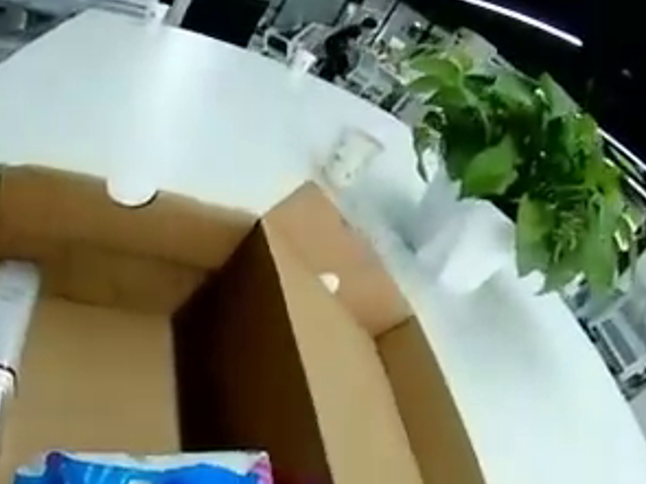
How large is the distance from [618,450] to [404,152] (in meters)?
0.892

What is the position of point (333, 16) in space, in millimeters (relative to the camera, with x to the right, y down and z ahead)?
(248, -3158, 5852)

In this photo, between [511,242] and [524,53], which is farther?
[524,53]

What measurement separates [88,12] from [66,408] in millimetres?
1341

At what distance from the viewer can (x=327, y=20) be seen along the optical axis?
5.859 meters

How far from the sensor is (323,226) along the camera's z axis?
292mm

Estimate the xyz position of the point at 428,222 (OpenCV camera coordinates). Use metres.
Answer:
(0.140, -0.031, 0.617)

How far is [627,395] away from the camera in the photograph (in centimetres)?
246.6

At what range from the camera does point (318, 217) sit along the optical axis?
0.288m

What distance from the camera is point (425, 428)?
292 millimetres

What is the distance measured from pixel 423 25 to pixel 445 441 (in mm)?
6798

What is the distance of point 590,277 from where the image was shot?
0.497 meters

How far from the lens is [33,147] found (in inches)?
15.40

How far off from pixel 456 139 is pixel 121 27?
3.142 ft

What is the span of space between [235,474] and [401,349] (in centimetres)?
22.2

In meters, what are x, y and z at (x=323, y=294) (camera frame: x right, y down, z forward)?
(0.000, 0.033, 0.290)

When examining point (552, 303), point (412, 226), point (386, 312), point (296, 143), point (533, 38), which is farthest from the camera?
point (533, 38)

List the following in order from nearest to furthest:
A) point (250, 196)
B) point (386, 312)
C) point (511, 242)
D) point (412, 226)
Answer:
point (386, 312) < point (250, 196) < point (511, 242) < point (412, 226)

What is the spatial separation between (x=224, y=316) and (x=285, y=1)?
6.296 meters

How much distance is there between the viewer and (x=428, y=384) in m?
0.315

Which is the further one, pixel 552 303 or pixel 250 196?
pixel 552 303

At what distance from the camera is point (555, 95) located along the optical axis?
17.37 inches
